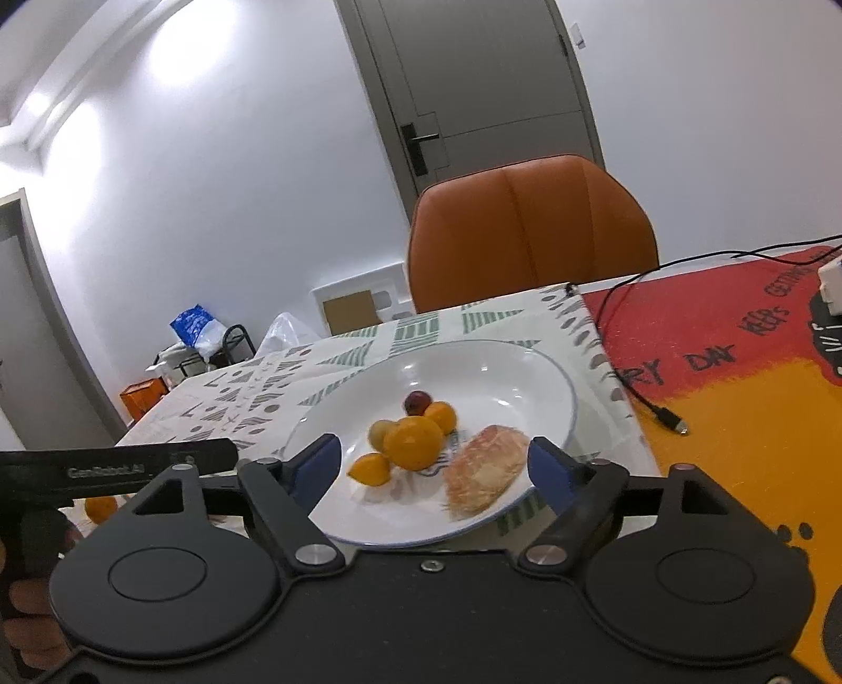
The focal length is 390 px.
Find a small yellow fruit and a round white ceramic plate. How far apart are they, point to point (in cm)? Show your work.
Small yellow fruit: pixel (369, 469), depth ≈ 25.0 cm
Round white ceramic plate: pixel (501, 383), depth ≈ 30.4 cm
Difference across the image ≈ 10.9 cm
Depth difference = 30.4 - 25.0 = 5.4 cm
Total distance = √(difference across the image² + depth difference²) = √(10.9² + 5.4²) = 12.2 cm
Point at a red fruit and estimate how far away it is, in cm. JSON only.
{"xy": [419, 400], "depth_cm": 30.3}
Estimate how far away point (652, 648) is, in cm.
3.2
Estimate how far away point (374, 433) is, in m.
0.282
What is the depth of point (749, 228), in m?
0.651
